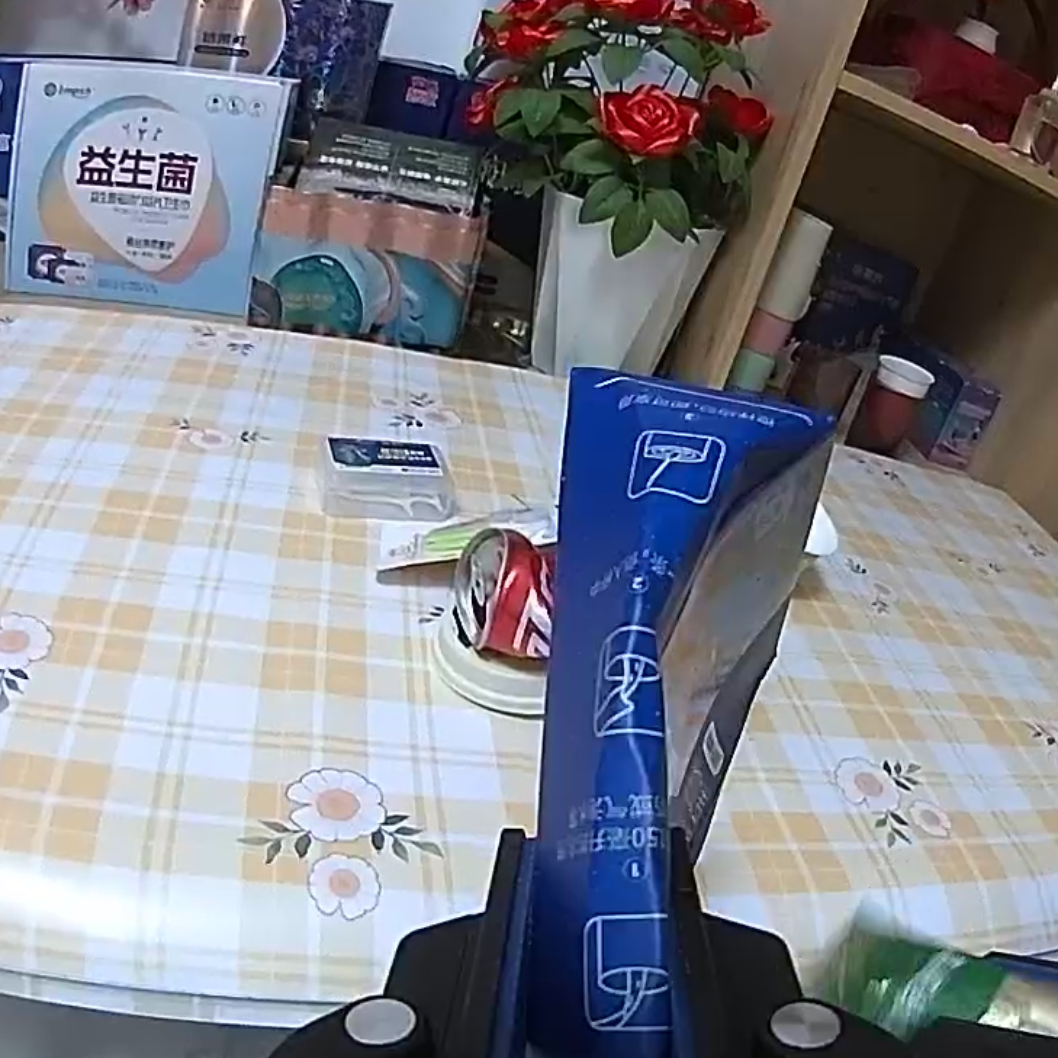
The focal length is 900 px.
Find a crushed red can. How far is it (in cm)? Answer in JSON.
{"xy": [499, 578], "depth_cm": 37.8}
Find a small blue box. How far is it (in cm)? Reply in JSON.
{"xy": [137, 164], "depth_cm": 67.6}
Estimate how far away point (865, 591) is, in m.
0.628
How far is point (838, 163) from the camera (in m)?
1.022
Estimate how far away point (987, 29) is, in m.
0.828
